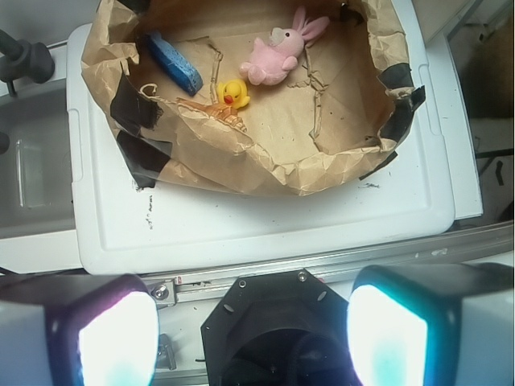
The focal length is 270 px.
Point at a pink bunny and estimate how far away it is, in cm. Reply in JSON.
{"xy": [272, 59], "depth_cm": 26.2}
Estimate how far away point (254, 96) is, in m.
0.29
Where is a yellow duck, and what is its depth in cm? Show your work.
Position in the image: (231, 92)
Opposite edges: (219, 98), (247, 91)
Span in the image = sqrt((247 - 219)**2 + (98 - 91)**2) = 29 px
Actual span ~ 3.0 cm
Depth = focal length * actual span / span in the image = 270 * 3.0 / 29 = 27.9 cm
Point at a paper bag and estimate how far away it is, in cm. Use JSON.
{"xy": [314, 132], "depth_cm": 28.3}
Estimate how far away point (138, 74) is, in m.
0.27
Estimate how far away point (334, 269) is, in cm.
27.3
